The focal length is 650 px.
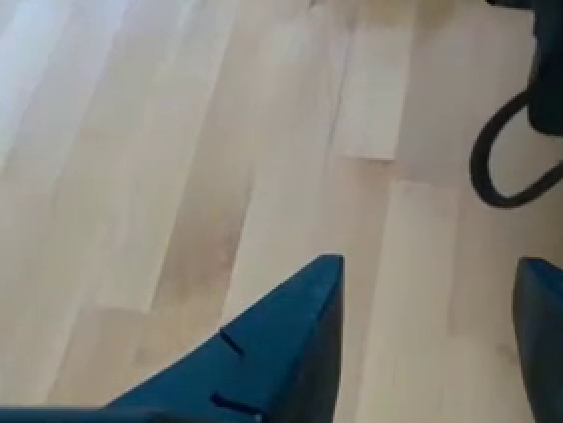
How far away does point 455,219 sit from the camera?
1.339 ft

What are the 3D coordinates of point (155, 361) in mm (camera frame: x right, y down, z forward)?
(-75, 91, 417)

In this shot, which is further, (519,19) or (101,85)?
(101,85)

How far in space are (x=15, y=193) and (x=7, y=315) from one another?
0.285ft

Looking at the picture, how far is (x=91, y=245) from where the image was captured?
0.455 metres

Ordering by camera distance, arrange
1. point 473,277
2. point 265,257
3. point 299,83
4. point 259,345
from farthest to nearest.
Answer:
point 299,83 > point 265,257 > point 473,277 > point 259,345

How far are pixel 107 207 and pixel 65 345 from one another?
0.093 meters

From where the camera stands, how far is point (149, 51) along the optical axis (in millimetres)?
510

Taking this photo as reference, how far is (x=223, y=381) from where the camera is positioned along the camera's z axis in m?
0.066

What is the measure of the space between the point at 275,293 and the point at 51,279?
393mm

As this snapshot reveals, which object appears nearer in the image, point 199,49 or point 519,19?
point 519,19

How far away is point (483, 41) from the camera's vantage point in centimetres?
45.7

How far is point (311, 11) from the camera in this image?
49.6cm

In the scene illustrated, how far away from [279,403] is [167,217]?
395mm

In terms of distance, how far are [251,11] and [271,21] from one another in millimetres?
20

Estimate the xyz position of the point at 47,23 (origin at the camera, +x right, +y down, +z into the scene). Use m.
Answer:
(-0.186, -0.152, 0.541)

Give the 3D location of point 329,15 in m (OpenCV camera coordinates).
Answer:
(0.038, -0.151, 0.491)

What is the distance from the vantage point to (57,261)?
0.456m

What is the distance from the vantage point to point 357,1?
1.614 feet

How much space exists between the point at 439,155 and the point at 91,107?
25.9 centimetres

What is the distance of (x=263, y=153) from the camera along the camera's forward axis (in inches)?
17.90

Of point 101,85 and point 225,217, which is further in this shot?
point 101,85

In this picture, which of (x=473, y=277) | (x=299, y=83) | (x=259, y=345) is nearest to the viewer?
(x=259, y=345)
